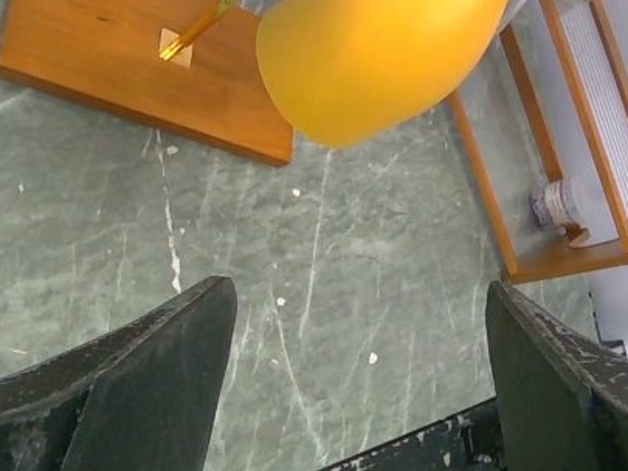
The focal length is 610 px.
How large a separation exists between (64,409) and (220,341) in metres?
0.068

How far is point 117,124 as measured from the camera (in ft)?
1.416

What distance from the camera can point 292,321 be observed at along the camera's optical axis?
48.8 cm

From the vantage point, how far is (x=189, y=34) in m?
0.432

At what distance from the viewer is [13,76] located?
0.386 metres

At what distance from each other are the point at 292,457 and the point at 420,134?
35.2 centimetres

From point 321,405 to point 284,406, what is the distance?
0.036 metres

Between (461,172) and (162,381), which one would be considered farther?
(461,172)

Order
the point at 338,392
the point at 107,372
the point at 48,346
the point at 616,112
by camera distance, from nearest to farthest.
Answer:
the point at 107,372, the point at 48,346, the point at 338,392, the point at 616,112

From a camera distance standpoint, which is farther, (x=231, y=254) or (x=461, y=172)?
(x=461, y=172)

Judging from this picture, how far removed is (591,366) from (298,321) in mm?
406

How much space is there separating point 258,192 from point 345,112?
0.230m

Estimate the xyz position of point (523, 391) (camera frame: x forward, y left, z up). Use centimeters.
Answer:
(11.3, -4.0, -3.0)

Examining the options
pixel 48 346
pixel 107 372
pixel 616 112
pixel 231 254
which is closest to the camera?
pixel 107 372

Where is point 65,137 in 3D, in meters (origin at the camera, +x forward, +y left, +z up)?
(0.409, 0.159, 0.064)

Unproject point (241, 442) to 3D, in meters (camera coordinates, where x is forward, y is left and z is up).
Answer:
(0.441, 0.050, -0.146)

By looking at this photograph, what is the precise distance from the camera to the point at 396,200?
59.3 cm

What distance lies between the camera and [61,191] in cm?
40.0

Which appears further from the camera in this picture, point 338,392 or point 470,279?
point 470,279

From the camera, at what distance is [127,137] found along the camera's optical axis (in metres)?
0.435

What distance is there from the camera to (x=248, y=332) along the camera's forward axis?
0.463m

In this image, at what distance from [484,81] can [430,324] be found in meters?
0.336

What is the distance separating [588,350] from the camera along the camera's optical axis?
0.101m
